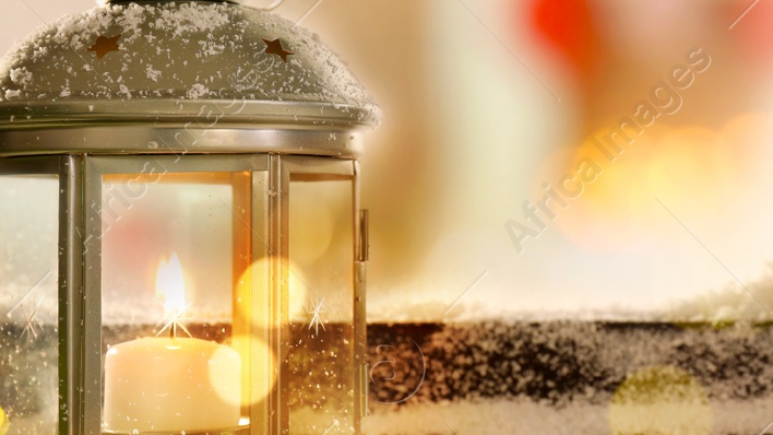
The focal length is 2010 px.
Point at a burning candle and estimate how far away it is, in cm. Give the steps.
Pixel: (170, 374)
Edges: (169, 432), (176, 257)
Size in the image = sqrt((176 - 169)^2 + (432 - 257)^2) = 175 px
Real size: about 5.3 cm
Depth = focal length * real size / size in the image = 2010 * 5.3 / 175 = 60.9 cm
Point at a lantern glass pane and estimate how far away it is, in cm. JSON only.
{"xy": [319, 329], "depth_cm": 64.9}
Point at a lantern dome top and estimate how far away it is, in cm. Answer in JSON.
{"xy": [173, 72], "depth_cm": 59.7}
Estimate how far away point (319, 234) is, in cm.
65.5
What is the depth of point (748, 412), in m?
0.76
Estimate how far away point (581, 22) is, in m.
0.78
